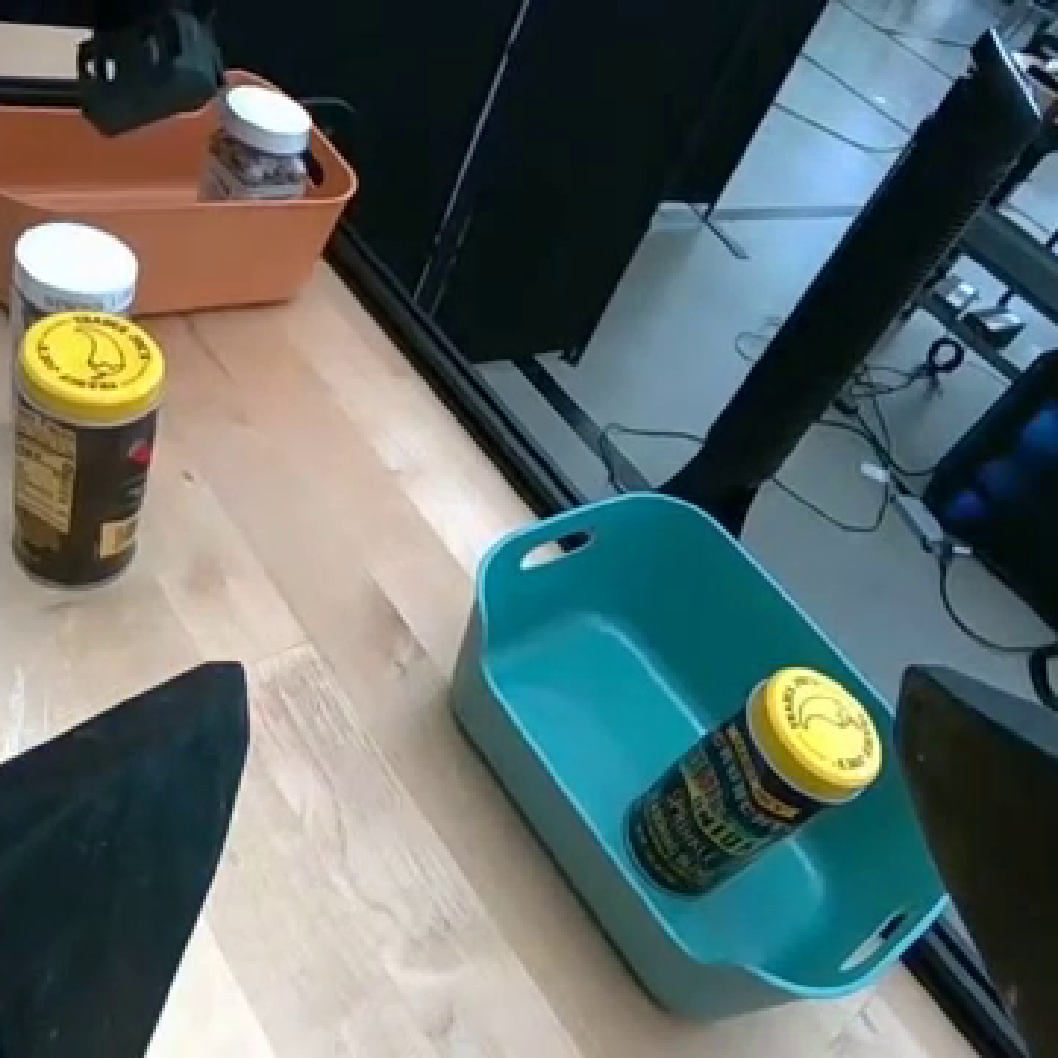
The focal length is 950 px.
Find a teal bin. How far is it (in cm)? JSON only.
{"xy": [630, 633], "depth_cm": 47.6}
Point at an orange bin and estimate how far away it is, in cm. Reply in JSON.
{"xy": [36, 171], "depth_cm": 54.1}
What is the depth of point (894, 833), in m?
0.396
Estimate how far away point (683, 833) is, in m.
0.375
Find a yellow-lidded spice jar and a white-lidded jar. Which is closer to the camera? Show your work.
Yellow-lidded spice jar: pixel (86, 392), depth ≈ 32.5 cm
White-lidded jar: pixel (257, 145), depth ≈ 49.0 cm
Depths: 32.5 < 49.0
Closer to the camera: yellow-lidded spice jar
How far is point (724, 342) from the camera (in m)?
2.575
